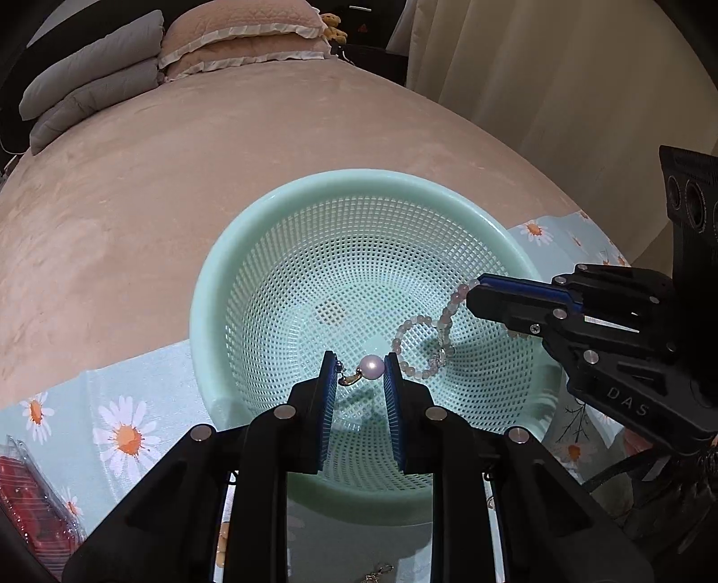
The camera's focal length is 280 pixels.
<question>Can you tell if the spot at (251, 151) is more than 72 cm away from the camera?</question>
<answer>no</answer>
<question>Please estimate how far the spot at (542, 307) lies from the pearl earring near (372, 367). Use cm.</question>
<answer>about 8.5 cm</answer>
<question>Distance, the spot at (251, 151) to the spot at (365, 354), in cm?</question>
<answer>about 30.0 cm</answer>
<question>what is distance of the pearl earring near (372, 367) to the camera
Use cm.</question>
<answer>about 12.3 cm</answer>
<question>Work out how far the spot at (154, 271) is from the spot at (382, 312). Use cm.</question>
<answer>about 20.0 cm</answer>
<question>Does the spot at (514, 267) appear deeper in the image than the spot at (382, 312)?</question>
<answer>no</answer>
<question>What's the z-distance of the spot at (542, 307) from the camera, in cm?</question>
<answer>about 10.7 cm</answer>
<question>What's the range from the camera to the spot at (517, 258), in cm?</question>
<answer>about 16.9 cm</answer>
